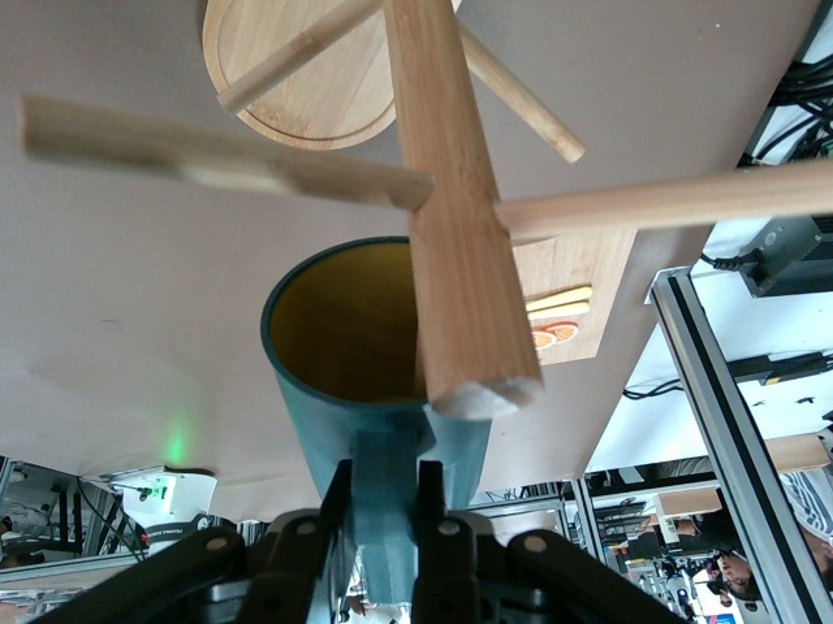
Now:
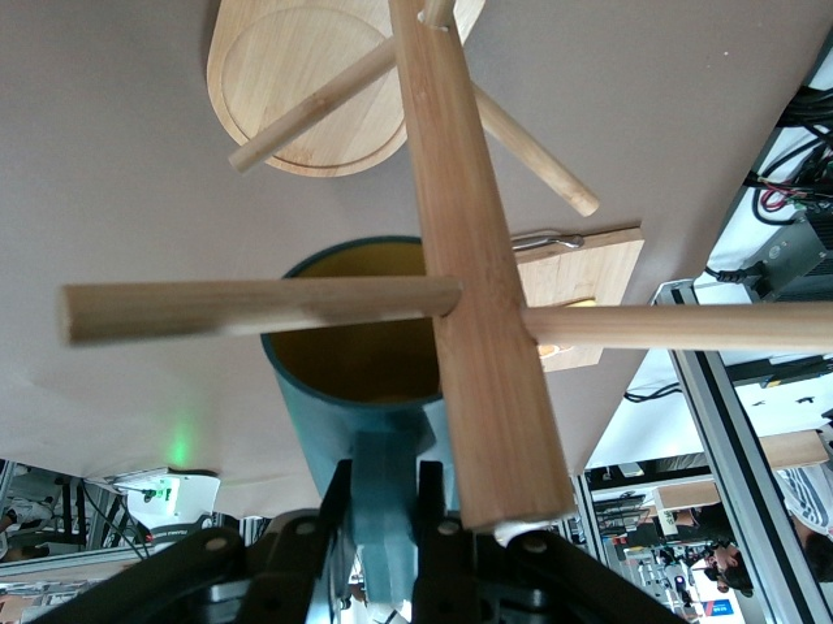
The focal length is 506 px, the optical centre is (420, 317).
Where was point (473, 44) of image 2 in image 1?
[466, 14]
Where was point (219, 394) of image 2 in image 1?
[215, 386]
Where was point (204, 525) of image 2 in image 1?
[201, 525]
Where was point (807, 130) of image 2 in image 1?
[801, 108]
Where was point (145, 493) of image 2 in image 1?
[140, 491]
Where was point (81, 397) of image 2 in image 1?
[77, 387]
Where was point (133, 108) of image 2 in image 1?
[129, 76]
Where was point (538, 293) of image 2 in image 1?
[534, 278]
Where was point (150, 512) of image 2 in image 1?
[145, 511]
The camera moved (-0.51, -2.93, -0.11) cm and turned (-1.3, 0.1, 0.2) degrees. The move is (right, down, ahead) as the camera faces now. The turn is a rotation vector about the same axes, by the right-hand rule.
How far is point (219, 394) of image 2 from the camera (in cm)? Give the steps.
Match in image 1: (215, 386)
Lens distortion: small
Without the rotation = (215, 386) rotated by (1.3, -0.1, -0.2) degrees = (215, 375)
Parallax in y = 375 - 394 = -19 px
Pixels from centre = 375 - 317 = 58 px
Depth = (focal length × move down - pixels from centre × move ahead) / parallax = (506 × (-2.93) - 58 × (-0.11)) / (-19) = (-1482.58 - (-6.38)) / (-19) = -1476.2 / (-19) = 77.7 cm
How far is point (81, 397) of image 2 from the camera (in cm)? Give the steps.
Match in image 1: (77, 387)
Lens distortion: small
Without the rotation = (77, 387) rotated by (1.3, -0.1, -0.2) degrees = (77, 377)
Parallax in y = 377 - 397 = -20 px
Pixels from centre = 377 - 317 = 60 px
Depth = (focal length × move down - pixels from centre × move ahead) / parallax = (506 × (-2.93) - 60 × (-0.11)) / (-20) = (-1482.58 - (-6.6)) / (-20) = -1475.98 / (-20) = 73.8 cm
